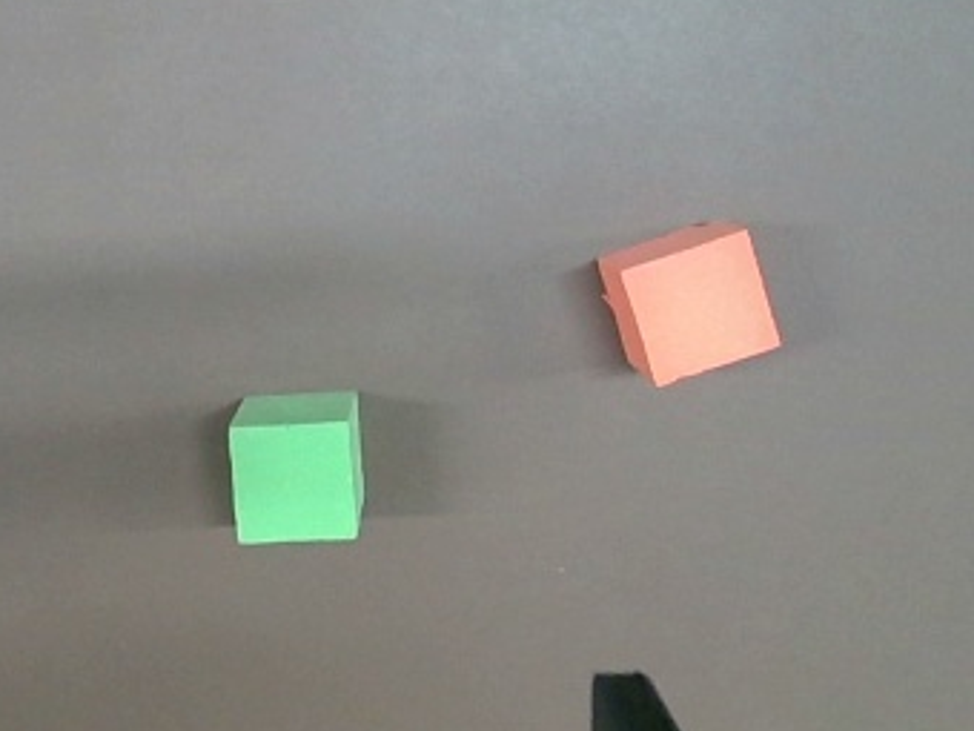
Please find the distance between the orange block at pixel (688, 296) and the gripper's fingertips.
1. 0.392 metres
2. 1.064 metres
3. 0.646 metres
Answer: 1
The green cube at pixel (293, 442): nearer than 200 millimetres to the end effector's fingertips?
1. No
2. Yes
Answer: 1
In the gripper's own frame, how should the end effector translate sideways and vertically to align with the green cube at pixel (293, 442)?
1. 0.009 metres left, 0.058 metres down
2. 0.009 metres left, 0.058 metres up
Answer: 1
